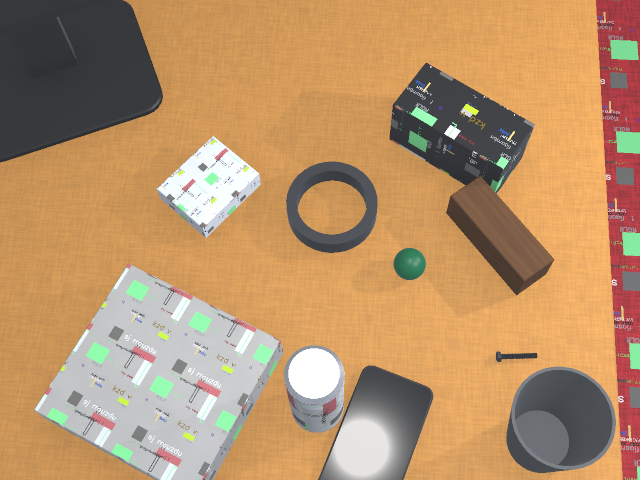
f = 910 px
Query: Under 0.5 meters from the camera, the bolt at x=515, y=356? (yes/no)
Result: no
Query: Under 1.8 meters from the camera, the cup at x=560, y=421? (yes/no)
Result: yes
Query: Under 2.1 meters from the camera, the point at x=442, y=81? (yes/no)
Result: yes
